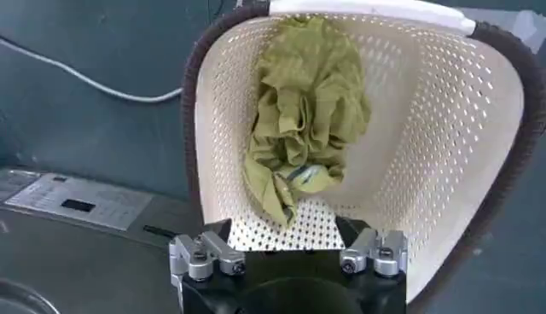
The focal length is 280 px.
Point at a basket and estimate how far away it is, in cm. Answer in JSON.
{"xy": [437, 159], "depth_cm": 35.3}
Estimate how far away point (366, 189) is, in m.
0.464
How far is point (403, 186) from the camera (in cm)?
40.8
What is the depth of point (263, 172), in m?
0.402
